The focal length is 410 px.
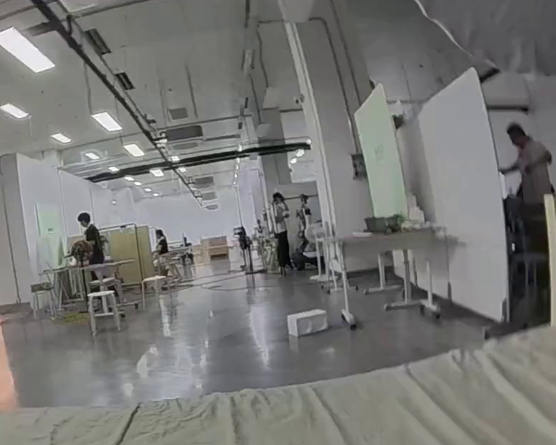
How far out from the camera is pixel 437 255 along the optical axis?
12.467 ft

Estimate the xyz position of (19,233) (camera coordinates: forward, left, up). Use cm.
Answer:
(601.9, 436.3, -9.0)

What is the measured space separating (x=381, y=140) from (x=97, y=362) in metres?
3.58

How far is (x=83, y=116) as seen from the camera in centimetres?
727.8

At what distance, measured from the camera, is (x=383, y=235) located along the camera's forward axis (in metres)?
3.53

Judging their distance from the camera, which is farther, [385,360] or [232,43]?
[232,43]

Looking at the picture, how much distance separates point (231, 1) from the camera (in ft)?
20.77

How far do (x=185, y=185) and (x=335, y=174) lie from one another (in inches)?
112.35

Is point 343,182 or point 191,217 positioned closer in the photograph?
point 343,182

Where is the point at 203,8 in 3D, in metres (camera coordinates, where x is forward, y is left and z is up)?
(6.368, 1.038, 3.656)

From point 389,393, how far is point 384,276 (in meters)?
4.55

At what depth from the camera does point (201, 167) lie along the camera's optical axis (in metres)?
7.54

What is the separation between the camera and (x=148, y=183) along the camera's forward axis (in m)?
7.43

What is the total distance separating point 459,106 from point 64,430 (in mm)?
3250

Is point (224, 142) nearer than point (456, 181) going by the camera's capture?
No

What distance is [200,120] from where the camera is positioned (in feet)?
26.61

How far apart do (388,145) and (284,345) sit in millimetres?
2326

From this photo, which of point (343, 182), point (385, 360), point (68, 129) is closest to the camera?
point (385, 360)

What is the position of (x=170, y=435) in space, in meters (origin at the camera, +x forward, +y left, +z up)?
(0.726, 0.200, -0.427)

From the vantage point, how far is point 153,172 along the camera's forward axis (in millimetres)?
7415

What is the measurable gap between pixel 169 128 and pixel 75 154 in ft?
6.45

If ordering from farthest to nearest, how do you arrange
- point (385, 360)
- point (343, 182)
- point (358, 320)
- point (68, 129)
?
point (68, 129)
point (343, 182)
point (358, 320)
point (385, 360)

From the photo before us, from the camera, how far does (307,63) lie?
6.28m
